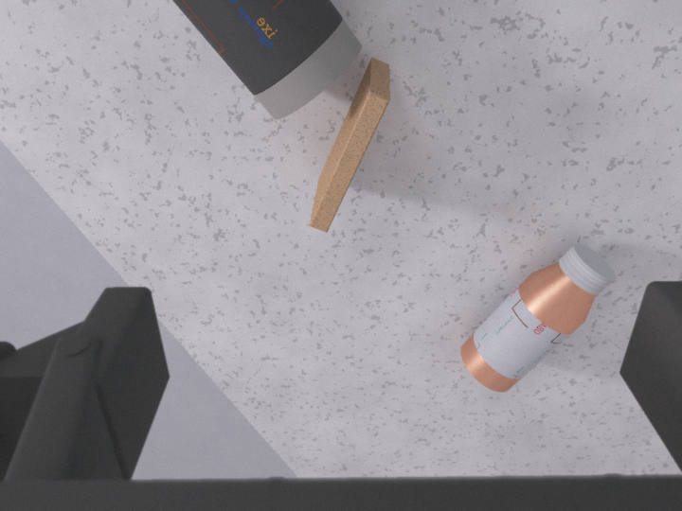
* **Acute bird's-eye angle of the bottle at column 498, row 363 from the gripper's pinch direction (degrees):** 61 deg
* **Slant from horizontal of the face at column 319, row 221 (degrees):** 1 deg
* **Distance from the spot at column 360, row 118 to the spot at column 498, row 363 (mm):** 191 millimeters
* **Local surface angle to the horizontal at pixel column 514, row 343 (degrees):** 32 deg
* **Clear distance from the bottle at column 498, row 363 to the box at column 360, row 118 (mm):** 132 millimeters
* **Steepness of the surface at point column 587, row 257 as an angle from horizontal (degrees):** 90 deg
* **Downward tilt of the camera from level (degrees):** 54 deg
